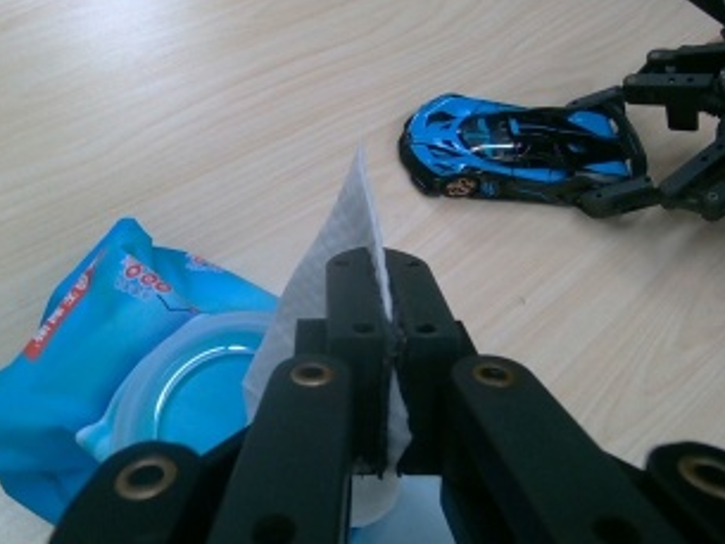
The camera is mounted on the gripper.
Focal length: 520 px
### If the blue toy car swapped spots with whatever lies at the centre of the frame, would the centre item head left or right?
right

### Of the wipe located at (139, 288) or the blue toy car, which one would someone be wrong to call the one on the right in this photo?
the wipe

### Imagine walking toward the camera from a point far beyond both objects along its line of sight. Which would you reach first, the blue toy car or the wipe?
the blue toy car

